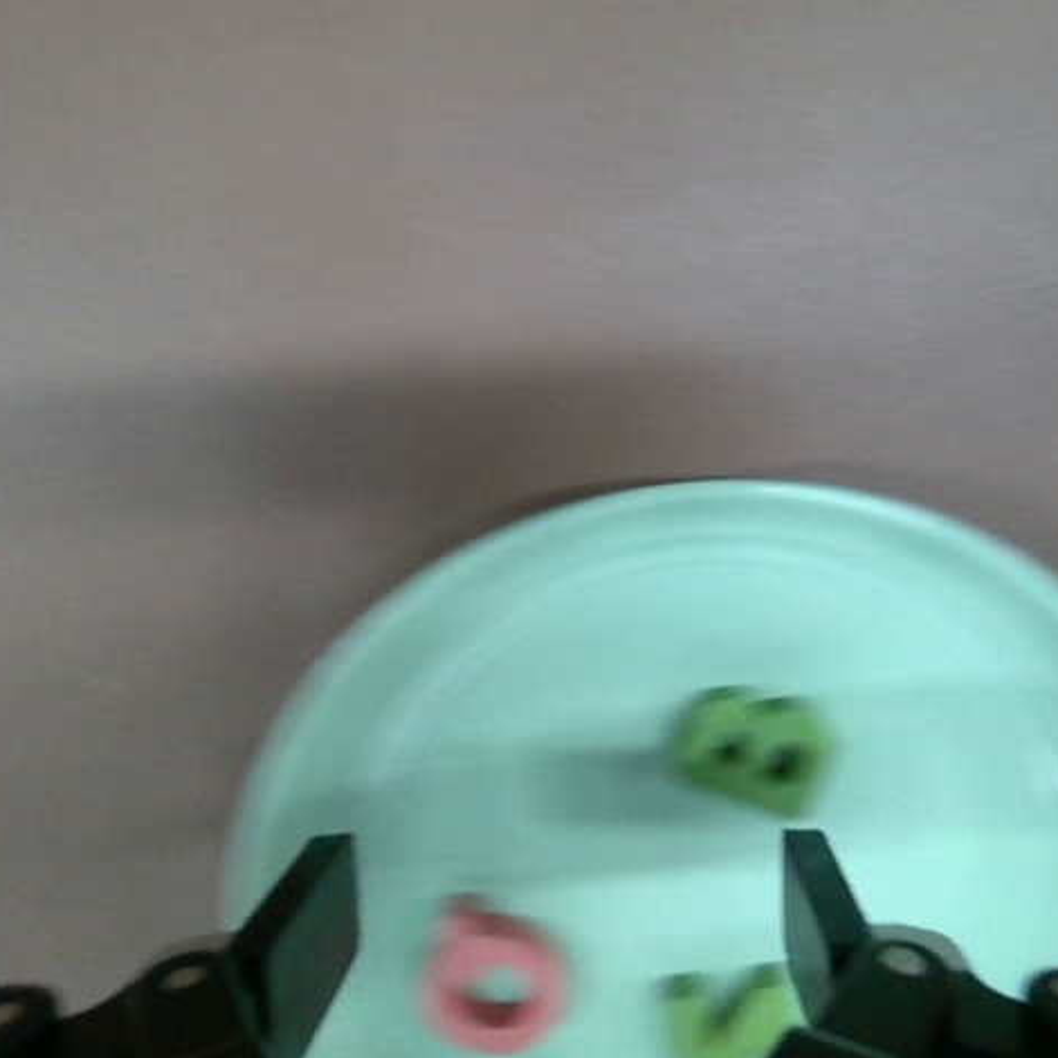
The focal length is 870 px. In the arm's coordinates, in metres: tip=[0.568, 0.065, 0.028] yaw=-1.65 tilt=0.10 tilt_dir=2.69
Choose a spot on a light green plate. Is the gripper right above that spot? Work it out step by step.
Light green plate: at (1016, 803)
Spot straight below the gripper: (579, 786)
Error right in the image: about 0.096 m
Error up in the image: about -0.003 m
Image right, in the arm's axes = (cos(yaw), sin(yaw)) = (cos(-1.65), sin(-1.65)) = (-0.079, -0.997)
Image up, in the arm's axes = (-sin(yaw), cos(yaw)) = (0.997, -0.079)
Move = error right * image right + error up * image up = 0.096 * (-0.079, -0.997) + (-0.003) * (0.997, -0.079) = (-0.011, -0.095) m
Goal = tip + move = (0.568, 0.065) + (-0.011, -0.095) = (0.557, -0.030) m
Distance to move = sqrt((-0.011)^2 + (-0.095)^2) = 0.096 m
Lined up (within 0.02 m)? 0.096 >= 0.02, so no
